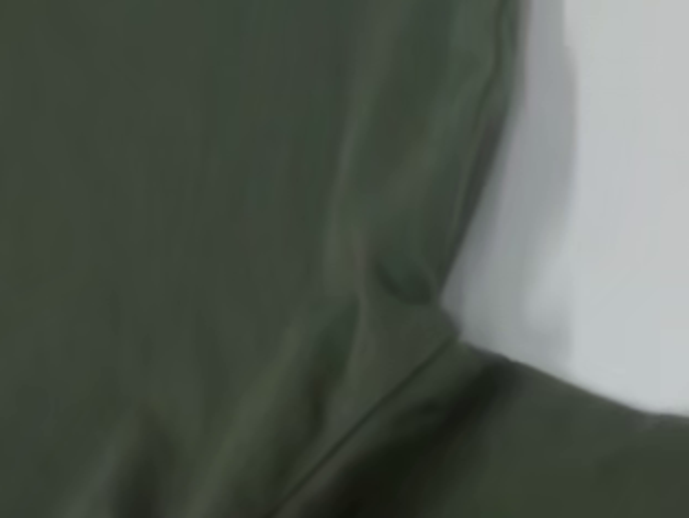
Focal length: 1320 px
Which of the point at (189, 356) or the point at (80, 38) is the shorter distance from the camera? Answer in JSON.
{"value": "point at (189, 356)"}

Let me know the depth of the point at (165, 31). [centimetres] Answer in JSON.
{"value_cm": 33.1}

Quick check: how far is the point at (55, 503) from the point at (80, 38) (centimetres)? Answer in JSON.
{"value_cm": 12.7}

